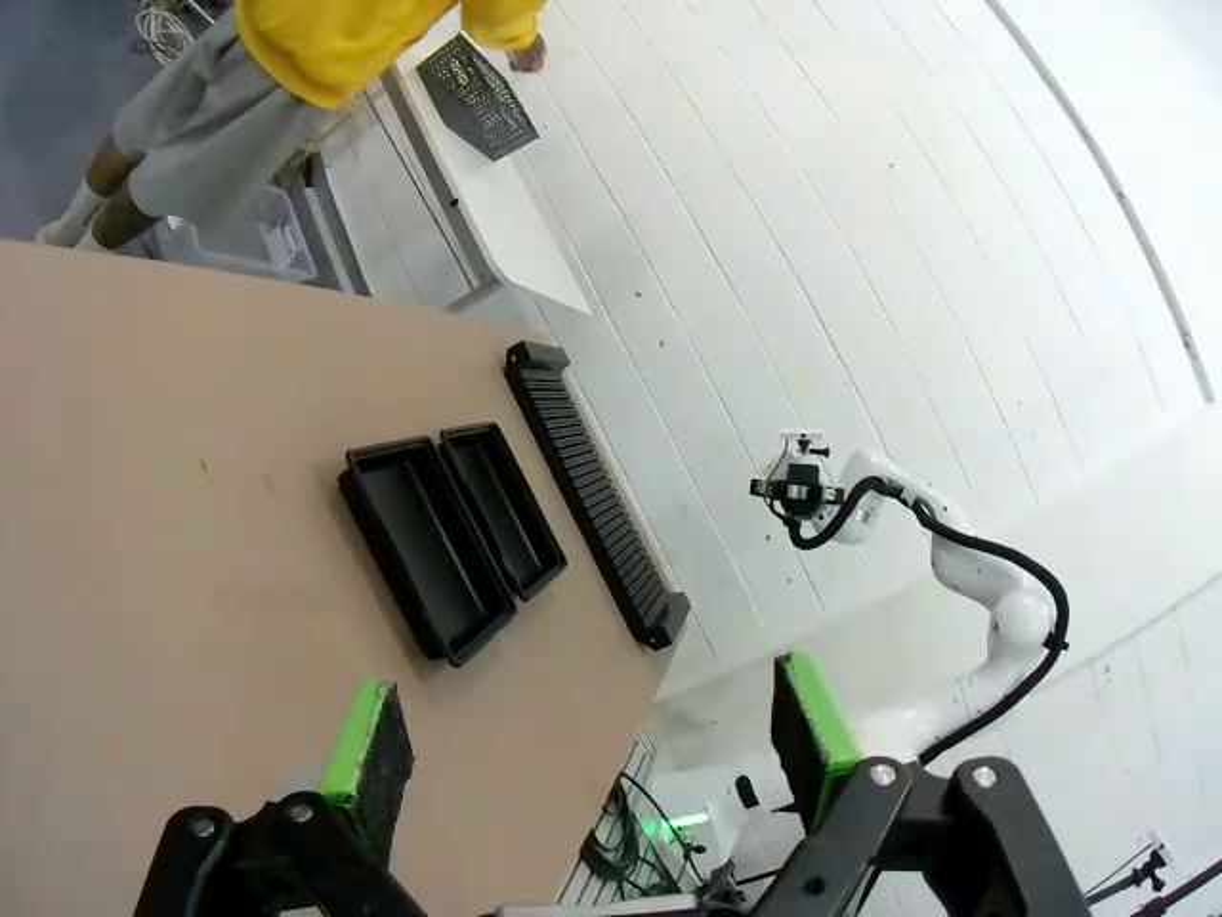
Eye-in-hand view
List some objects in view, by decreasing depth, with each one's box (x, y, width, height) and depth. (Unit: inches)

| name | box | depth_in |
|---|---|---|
| clear plastic bin | [155, 185, 162, 98] | 75.4 |
| black perforated basket | [418, 34, 120, 126] | 53.7 |
| black slotted rack | [504, 342, 185, 308] | 38.9 |
| black plastic tray | [441, 424, 126, 176] | 30.2 |
| black plastic tray | [338, 437, 178, 230] | 23.4 |

